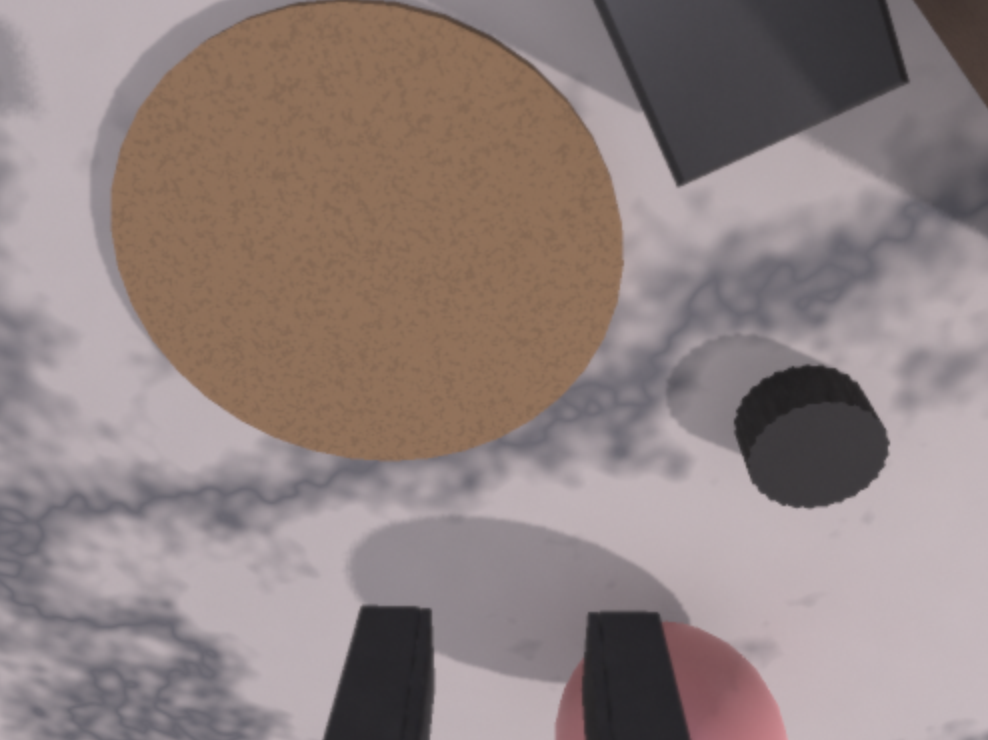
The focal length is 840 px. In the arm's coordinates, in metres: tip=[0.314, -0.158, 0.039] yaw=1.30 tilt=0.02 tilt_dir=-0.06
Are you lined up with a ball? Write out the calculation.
Ball: at (719, 735)
Where the gripper would land: (512, 325)
Error right in the image: about 0.047 m
Error up in the image: about -0.082 m
Image right, in the arm's axes = (cos(yaw), sin(yaw)) = (cos(1.30), sin(1.30)) = (0.267, 0.964)
Image up, in the arm's axes = (-sin(yaw), cos(yaw)) = (-0.964, 0.267)
Move = error right * image right + error up * image up = 0.047 * (0.267, 0.964) + (-0.082) * (-0.964, 0.267) = (0.092, 0.023) m
New position = tip + move = (0.314, -0.158) + (0.092, 0.023) = (0.406, -0.135) m
Length of the move = sqrt(0.092^2 + 0.023^2) = 0.095 m
Lined up (within 0.02 m)? 0.095 >= 0.02, so no
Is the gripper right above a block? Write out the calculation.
Block: at (745, 1)
Where the gripper would land: (512, 325)
Error right in the image: about 0.030 m
Error up in the image: about 0.072 m
Image right, in the arm's axes = (cos(yaw), sin(yaw)) = (cos(1.30), sin(1.30)) = (0.267, 0.964)
Image up, in the arm's axes = (-sin(yaw), cos(yaw)) = (-0.964, 0.267)
Move = error right * image right + error up * image up = 0.030 * (0.267, 0.964) + 0.072 * (-0.964, 0.267) = (-0.061, 0.048) m
New position = tip + move = (0.314, -0.158) + (-0.061, 0.048) = (0.253, -0.110) m
Length of the move = sqrt((-0.061)^2 + 0.048^2) = 0.078 m
Lined up (within 0.02 m)? 0.078 >= 0.02, so no
